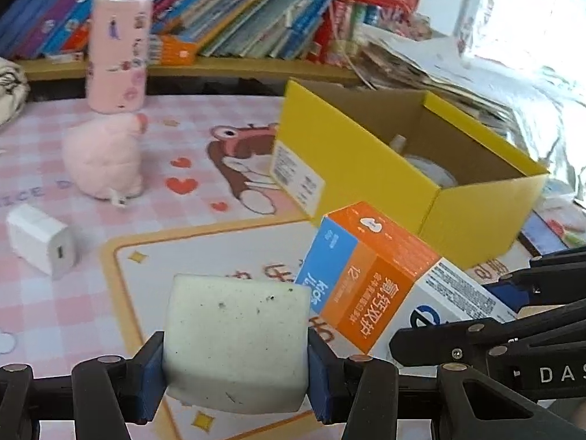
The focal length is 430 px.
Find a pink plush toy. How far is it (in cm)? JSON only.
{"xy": [103, 162], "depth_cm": 37.4}
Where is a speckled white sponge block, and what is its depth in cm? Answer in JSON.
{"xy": [235, 344], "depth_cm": 13.4}
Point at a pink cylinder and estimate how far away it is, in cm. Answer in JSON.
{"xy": [118, 62], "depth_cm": 52.9}
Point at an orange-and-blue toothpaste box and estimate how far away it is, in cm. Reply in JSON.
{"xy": [375, 281], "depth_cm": 19.8}
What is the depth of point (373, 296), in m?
0.201
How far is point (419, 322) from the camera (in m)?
0.185
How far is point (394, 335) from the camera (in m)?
0.190
